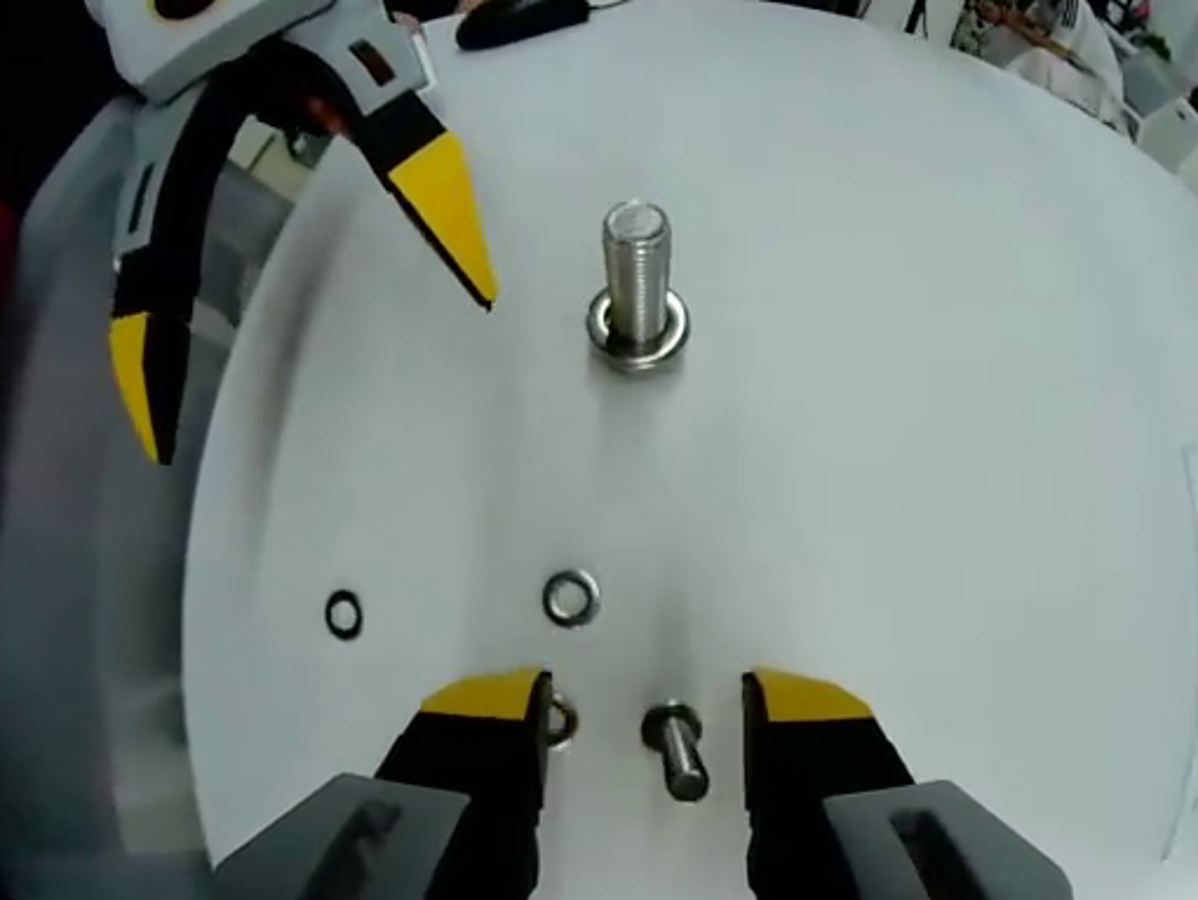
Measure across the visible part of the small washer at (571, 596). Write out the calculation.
True size ~ 2.0 cm
Edges: (571, 569), (571, 628)
Size in pixels = 628 - 569 = 59 px
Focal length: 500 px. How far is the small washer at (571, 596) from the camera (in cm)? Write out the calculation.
Distance from the camera = focal length * true size / size in pixels = 500 * 2.0 / 59 = 16.9 cm
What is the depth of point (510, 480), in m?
0.174
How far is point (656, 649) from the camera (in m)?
0.155
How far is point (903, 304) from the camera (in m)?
0.194
